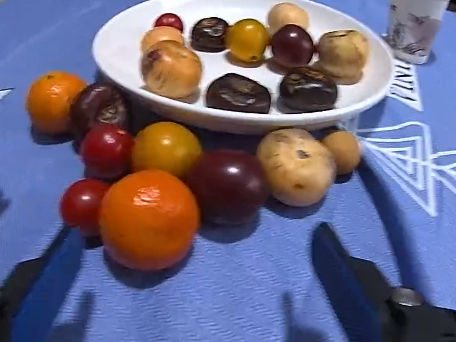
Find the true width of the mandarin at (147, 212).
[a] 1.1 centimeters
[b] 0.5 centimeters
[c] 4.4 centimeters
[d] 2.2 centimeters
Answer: c
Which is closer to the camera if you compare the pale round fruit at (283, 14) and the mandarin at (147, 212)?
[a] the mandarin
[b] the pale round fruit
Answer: a
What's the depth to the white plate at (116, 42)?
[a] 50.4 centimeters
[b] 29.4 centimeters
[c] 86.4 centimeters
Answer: b
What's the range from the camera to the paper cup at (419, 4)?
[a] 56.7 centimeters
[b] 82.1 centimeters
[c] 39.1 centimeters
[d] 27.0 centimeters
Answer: d
